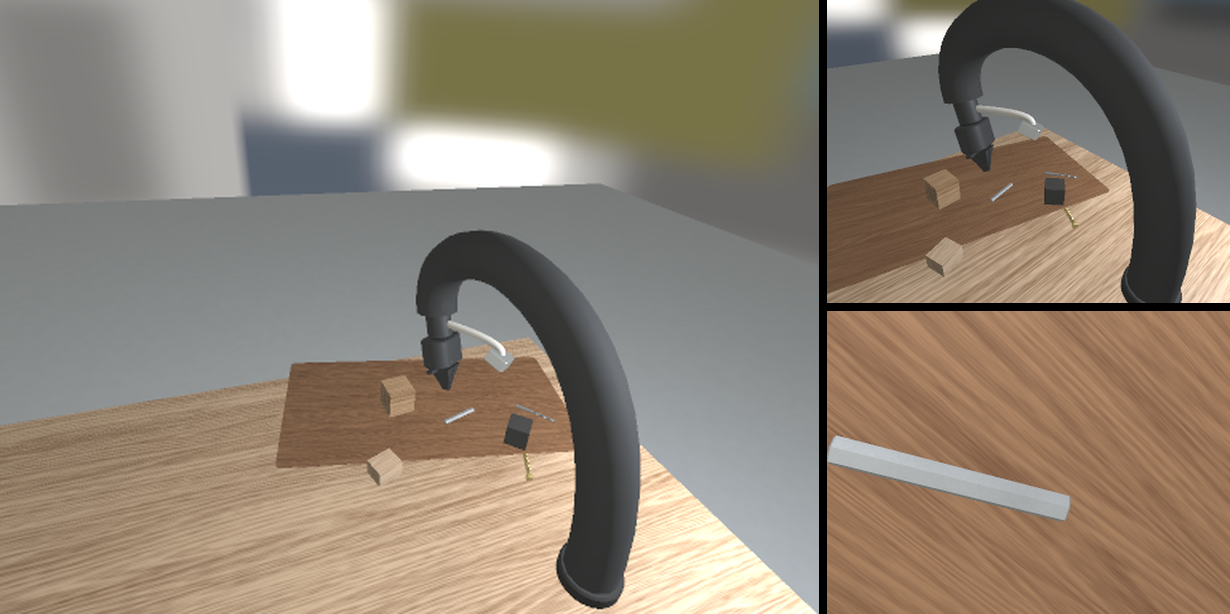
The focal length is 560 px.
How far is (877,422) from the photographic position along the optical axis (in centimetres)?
17.2

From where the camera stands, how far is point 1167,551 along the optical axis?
7.62 inches

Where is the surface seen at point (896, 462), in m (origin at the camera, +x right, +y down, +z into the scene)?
(-0.039, 0.000, 0.168)

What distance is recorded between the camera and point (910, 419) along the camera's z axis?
17.3 cm

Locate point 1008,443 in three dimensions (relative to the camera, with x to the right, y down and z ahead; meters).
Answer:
(-0.006, -0.006, 0.177)

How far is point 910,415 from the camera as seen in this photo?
17.2 centimetres

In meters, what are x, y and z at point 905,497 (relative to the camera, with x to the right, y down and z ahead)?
(-0.039, 0.011, 0.180)

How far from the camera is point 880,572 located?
0.19 meters

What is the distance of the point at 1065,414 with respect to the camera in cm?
17.5

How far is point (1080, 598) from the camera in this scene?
197 mm

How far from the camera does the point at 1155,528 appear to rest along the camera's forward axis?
7.50 inches

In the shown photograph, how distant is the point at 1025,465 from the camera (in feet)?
0.59
